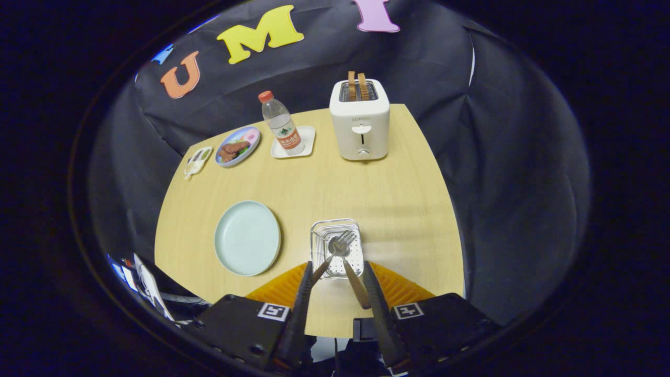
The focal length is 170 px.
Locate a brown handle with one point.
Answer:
[356, 285]

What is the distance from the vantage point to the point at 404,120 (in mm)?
483

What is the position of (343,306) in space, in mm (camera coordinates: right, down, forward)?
(7, 251, 248)

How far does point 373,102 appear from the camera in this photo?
0.936 feet

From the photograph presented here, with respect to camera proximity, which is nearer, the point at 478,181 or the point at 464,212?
the point at 478,181

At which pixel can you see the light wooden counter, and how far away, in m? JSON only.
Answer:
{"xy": [367, 188], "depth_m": 0.378}

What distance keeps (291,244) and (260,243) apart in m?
0.078

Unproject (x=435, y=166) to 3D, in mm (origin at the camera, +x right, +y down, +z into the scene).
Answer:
(247, -75, 380)

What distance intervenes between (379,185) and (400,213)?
0.090 meters

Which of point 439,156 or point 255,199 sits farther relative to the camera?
point 439,156

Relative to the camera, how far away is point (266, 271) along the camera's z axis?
0.991 ft

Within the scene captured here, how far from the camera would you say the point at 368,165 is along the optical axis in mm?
413

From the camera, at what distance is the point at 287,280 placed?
0.336 feet

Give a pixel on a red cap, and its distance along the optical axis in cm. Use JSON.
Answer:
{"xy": [266, 96], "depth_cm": 27.5}

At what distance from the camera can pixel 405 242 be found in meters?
0.301

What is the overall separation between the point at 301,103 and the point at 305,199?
52.7 cm

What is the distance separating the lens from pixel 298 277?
10.9 cm

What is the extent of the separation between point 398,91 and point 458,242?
65.9cm

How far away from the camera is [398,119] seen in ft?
1.609

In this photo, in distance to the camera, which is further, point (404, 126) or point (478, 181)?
point (478, 181)
